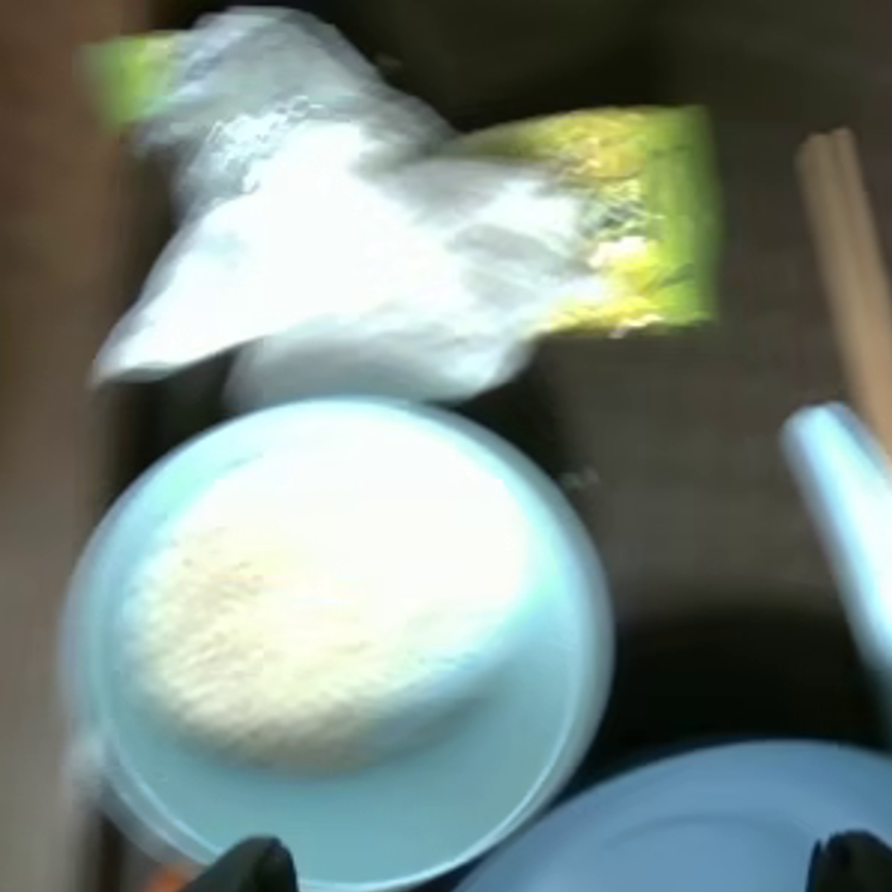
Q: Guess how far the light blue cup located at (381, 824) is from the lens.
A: That's 0.250 meters.
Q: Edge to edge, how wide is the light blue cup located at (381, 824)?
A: Approximately 0.123 meters.
